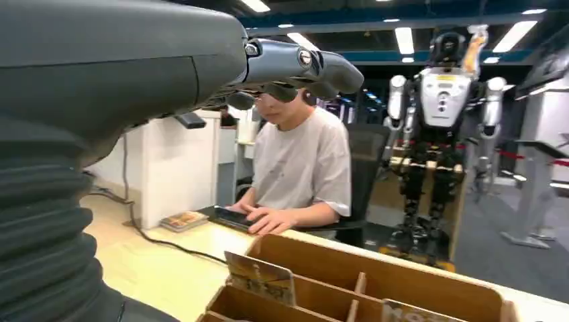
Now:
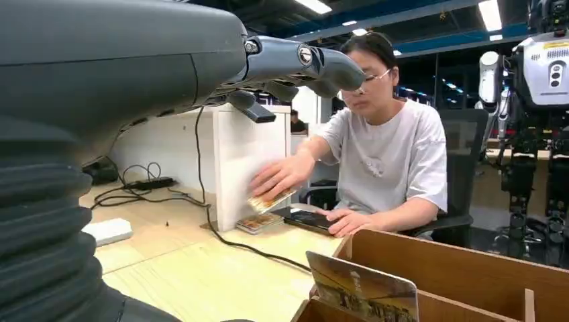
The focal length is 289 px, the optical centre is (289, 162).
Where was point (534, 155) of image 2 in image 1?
[424, 165]
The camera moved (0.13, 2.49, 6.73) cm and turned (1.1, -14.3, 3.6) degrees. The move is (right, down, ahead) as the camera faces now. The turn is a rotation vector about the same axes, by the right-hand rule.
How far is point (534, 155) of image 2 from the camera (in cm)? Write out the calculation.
In image 1: (424, 165)
Lens distortion: small
Corrected for the turn = (424, 165) rotated by (-1.1, 14.3, -3.6) degrees = (526, 159)
Parallax in x = 526 - 534 = -8 px, too small to triangulate
Estimated depth ~ 150.1 cm
